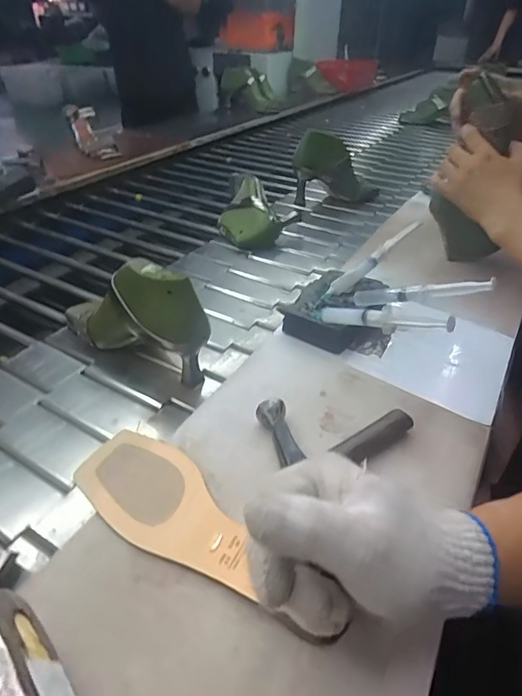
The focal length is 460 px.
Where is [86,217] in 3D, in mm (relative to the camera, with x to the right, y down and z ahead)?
(-373, -278, 993)

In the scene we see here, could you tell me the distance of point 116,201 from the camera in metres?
1.091

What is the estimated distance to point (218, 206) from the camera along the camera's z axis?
1031mm

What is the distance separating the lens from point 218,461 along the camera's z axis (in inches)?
15.79

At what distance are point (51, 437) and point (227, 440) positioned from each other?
0.204m

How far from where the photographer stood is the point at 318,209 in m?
1.040

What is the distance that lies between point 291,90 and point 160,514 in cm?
251.5

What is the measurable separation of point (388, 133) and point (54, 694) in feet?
6.367

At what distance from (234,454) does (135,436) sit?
9.1 centimetres

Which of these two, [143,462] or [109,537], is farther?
[143,462]

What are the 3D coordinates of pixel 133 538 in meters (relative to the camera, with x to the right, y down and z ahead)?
(-0.094, 0.140, 0.340)

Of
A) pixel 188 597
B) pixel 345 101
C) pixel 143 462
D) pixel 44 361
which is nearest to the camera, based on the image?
pixel 188 597

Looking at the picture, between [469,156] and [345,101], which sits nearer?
[469,156]

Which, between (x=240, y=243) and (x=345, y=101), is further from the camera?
(x=345, y=101)

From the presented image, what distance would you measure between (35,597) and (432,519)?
0.856 feet

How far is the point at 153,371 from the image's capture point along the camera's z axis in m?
0.601

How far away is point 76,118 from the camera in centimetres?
120.8

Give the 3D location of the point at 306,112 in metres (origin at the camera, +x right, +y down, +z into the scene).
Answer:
(0.185, -0.961, 1.900)

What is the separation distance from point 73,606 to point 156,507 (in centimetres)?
8.3

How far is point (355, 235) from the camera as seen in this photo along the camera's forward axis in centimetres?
93.2

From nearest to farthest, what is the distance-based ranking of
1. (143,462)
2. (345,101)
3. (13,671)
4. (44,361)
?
(13,671), (143,462), (44,361), (345,101)

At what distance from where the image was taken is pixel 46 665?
0.245m

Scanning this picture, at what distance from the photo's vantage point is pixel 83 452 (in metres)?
0.479
